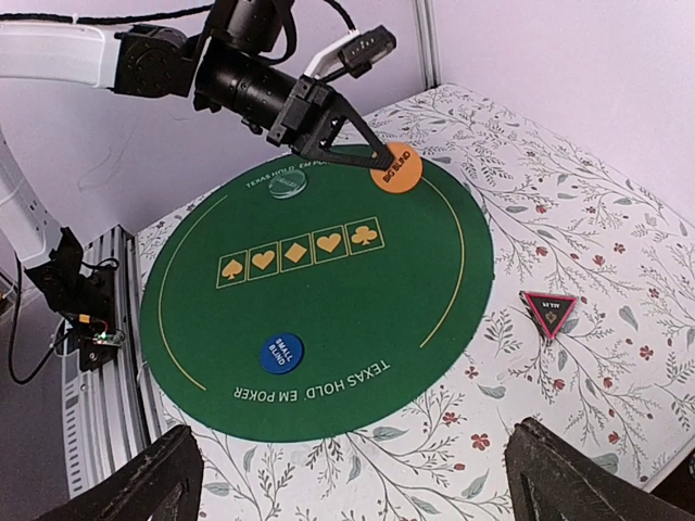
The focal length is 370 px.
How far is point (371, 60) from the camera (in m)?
0.298
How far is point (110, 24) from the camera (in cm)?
24.1
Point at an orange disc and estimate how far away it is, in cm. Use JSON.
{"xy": [404, 174], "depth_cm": 33.5}
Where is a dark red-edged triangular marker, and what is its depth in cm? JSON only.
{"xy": [551, 309], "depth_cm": 33.8}
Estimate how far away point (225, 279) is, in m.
0.472
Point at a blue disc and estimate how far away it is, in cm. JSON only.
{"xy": [283, 350], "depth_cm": 38.2}
